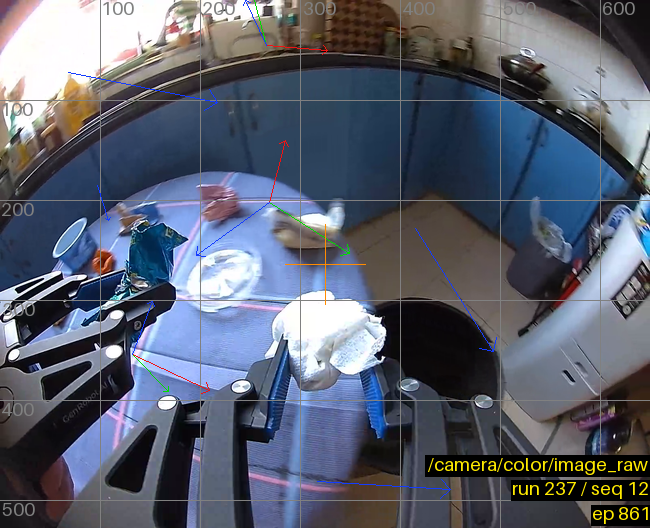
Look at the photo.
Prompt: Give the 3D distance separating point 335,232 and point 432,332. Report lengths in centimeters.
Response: ~21.4 centimeters

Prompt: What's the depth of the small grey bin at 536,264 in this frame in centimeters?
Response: Maybe 77.9 centimeters.

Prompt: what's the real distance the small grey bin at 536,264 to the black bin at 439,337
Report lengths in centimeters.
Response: My estimate is 86.9 centimeters.

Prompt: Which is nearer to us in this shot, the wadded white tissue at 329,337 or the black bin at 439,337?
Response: It's the wadded white tissue.

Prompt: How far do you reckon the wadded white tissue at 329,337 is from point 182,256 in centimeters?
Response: Around 24.5 centimeters, point to point.

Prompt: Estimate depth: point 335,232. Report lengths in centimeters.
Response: Looks like 26.0 centimeters.

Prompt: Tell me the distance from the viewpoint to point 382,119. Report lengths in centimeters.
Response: Maybe 77.1 centimeters.

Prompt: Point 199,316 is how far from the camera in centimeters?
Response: The depth is 21.9 centimeters.

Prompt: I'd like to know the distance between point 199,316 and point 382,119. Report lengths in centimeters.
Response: 89.1 centimeters

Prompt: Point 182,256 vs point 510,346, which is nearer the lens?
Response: Closer: point 182,256

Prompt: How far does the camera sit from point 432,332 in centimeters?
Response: I'd estimate 34.1 centimeters.

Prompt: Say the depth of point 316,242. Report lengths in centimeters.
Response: 25.8 centimeters from the camera.

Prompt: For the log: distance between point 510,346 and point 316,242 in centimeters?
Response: It comes to 92.3 centimeters.

